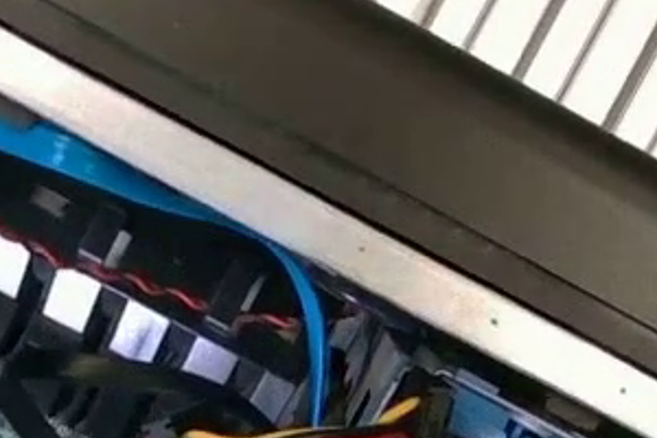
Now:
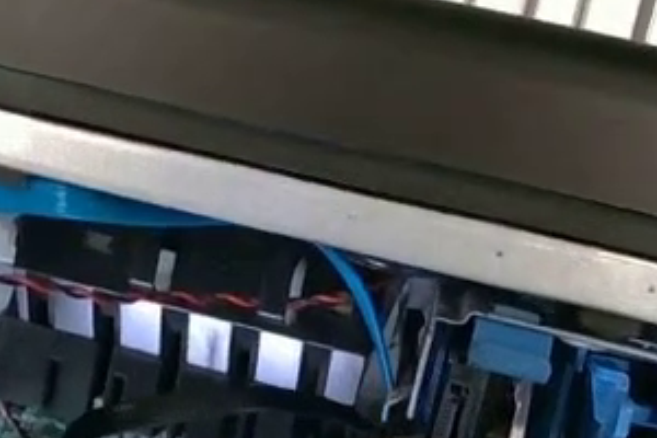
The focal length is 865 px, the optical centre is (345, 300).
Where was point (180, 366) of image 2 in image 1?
[100, 350]
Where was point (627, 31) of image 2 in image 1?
hidden
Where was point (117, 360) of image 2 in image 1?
[34, 327]
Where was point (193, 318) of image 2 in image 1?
[131, 305]
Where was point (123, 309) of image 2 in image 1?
[58, 278]
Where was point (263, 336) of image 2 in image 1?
[199, 341]
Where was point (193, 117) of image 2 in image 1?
[232, 108]
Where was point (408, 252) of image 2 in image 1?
[406, 297]
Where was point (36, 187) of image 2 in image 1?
[37, 131]
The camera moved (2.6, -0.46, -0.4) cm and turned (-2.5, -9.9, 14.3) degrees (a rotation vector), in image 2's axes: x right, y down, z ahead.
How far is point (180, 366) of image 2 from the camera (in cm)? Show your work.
In image 1: (100, 350)
Lens distortion: small
Without the rotation = (100, 350) rotated by (2.5, 9.9, -14.3) degrees = (269, 350)
Parallax in x = 269 - 180 = 89 px
Pixels from centre = 269 - 345 = -76 px
Depth = (focal length * move right - pixels from centre * move ahead) / parallax = (865 * 2.6 - (-76) * (-0.4)) / 89 = (2249 - 30.4) / 89 = 2218.6 / 89 = 24.9 cm
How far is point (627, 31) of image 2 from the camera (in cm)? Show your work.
In image 1: hidden, so can't triangulate
Depth ~ 31.5 cm
